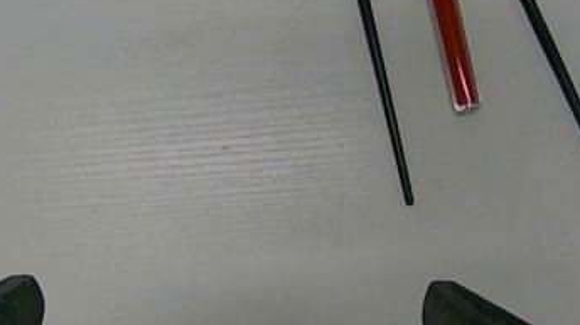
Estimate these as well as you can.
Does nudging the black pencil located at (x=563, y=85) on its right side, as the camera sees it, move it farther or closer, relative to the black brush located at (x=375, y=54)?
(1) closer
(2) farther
(1) closer
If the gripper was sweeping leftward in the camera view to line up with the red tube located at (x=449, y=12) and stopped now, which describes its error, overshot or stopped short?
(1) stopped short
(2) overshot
(2) overshot
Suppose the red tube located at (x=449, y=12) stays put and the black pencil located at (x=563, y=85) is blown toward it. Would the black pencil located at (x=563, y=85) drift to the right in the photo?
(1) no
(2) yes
(1) no
